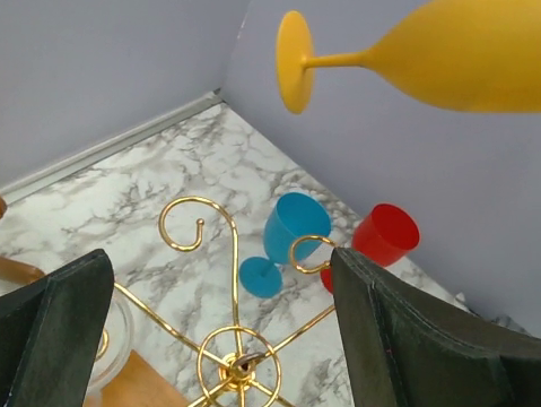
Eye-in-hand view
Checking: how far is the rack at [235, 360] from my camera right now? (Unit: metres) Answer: ~0.277 metres
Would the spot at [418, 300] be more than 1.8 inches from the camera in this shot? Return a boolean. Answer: True
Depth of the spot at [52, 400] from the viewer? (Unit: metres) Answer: ~0.097 metres
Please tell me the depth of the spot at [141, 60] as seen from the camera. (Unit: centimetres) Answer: ~72.3 centimetres
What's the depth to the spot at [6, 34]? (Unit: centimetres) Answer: ~49.5 centimetres
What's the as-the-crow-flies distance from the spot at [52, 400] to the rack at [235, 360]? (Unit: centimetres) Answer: ~18.9 centimetres
